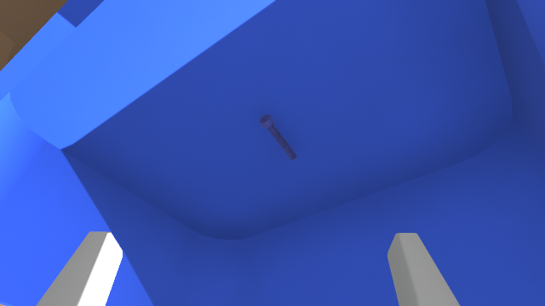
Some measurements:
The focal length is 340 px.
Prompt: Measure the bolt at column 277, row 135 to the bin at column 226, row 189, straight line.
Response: Just about 2.3 inches.

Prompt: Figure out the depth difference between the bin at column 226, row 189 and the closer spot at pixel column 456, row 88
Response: I'd say 2.3 inches.

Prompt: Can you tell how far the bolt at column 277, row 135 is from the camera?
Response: I'd estimate 6.6 inches.

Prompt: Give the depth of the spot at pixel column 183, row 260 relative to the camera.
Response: 8.9 inches from the camera.

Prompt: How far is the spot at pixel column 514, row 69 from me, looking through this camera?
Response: It's roughly 5.0 inches from the lens.

